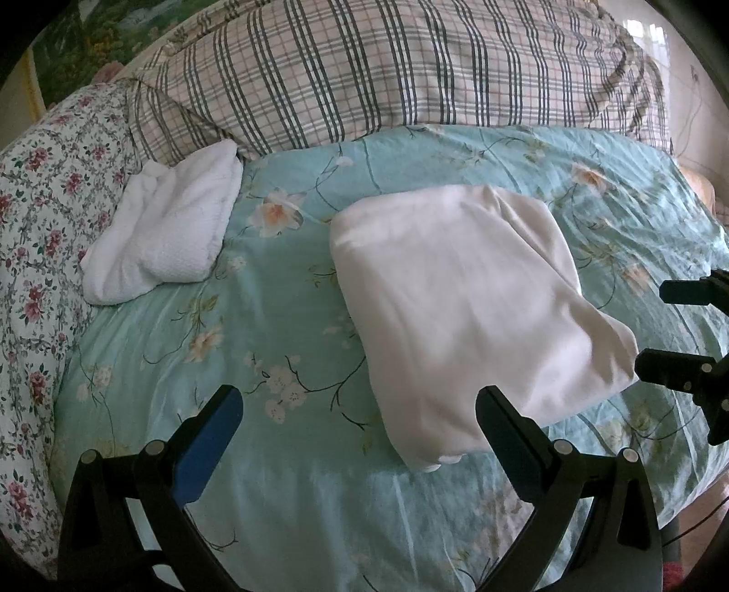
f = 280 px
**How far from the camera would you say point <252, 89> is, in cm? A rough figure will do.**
39 centimetres.

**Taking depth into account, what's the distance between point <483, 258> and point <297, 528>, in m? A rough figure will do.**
0.29 metres or so.

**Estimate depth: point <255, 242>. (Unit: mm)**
401 millimetres from the camera.

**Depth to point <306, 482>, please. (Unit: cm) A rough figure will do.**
About 20 centimetres.

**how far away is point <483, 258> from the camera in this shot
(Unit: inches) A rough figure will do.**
Close to 10 inches.

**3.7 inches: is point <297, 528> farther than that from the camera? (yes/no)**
yes

